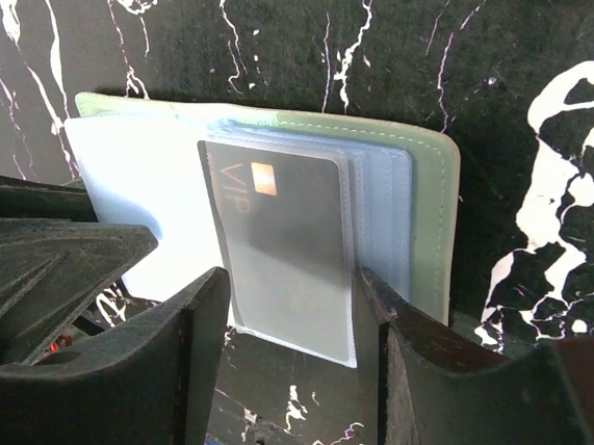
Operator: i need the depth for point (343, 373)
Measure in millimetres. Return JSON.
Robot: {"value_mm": 196}
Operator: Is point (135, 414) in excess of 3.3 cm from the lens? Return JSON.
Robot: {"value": true}
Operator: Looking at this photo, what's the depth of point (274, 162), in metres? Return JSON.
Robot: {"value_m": 0.147}
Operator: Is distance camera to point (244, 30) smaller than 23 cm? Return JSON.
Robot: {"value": true}
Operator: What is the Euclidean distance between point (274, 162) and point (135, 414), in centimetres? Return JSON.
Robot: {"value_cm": 9.4}
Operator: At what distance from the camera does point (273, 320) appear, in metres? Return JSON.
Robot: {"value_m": 0.187}
